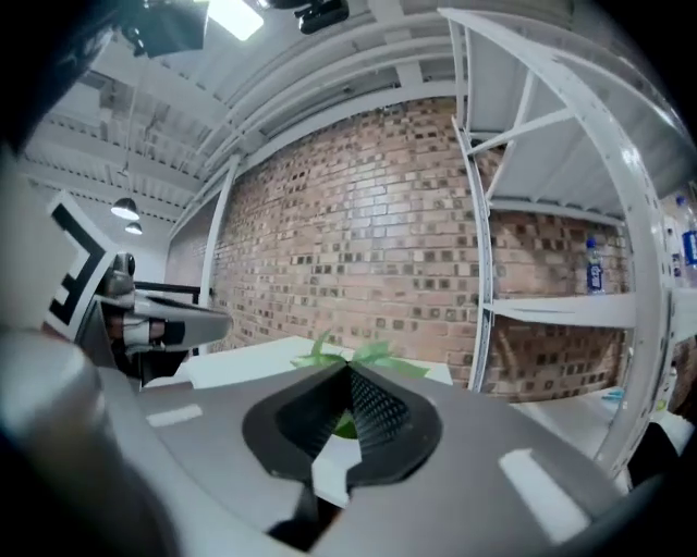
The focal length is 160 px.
Input: Estimate the real-world distance between the spot at pixel (x=453, y=174) and the spot at pixel (x=342, y=318).
Output: About 88.8 cm.
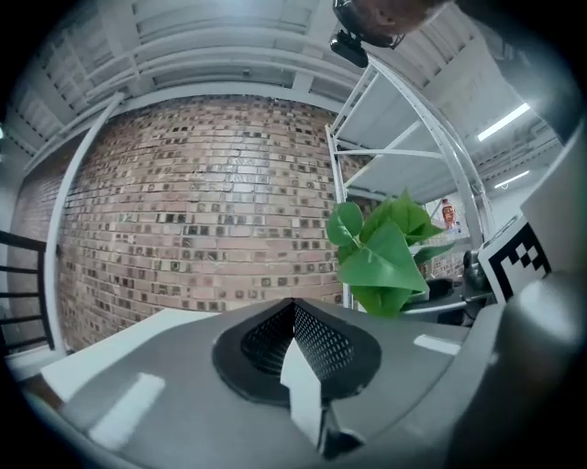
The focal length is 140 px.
Input: Estimate the real-world distance between the spot at pixel (x=268, y=181) and the spot at pixel (x=164, y=238).
Output: About 61.8 cm.
